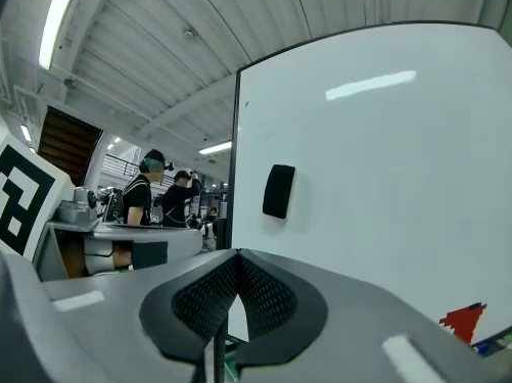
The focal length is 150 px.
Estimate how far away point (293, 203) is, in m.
0.29
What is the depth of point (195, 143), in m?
3.24
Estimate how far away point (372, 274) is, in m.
0.19
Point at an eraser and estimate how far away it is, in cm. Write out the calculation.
Pixel: (277, 191)
Edge pixels: (273, 216), (283, 164)
Apparent size = √((283 − 273)² + (216 − 164)²) = 53 px
Actual size ≈ 11.0 cm
Depth = focal length × actual size / apparent size = 150 × 11.0 / 53 = 31.1 cm
